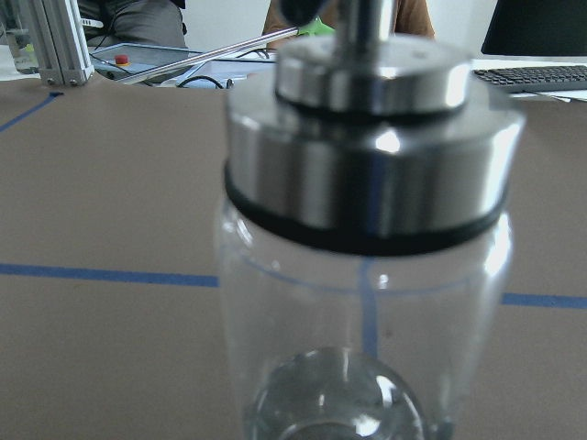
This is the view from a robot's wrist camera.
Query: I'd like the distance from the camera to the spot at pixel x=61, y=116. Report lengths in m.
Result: 0.511 meters
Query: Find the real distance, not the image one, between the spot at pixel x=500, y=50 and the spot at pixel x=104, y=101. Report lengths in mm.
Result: 598 millimeters
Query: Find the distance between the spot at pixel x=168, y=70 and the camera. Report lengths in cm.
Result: 92.7 centimeters
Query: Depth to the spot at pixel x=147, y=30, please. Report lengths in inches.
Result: 54.2 inches
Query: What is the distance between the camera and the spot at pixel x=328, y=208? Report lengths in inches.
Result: 6.5 inches
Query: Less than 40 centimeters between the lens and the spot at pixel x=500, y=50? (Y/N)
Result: N
